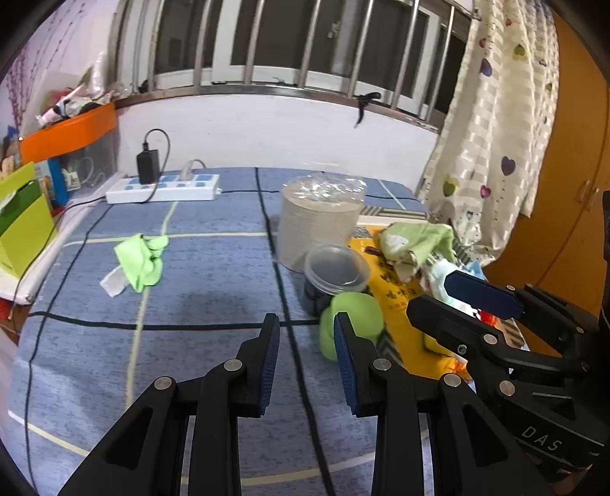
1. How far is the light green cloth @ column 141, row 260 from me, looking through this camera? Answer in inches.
9.9 in
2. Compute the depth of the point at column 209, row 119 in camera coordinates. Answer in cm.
50.7 cm
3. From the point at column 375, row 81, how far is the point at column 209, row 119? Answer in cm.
51.7 cm
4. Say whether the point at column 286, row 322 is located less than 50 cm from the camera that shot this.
yes
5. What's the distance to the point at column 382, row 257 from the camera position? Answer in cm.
35.1 cm
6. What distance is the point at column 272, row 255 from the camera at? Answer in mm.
326 mm
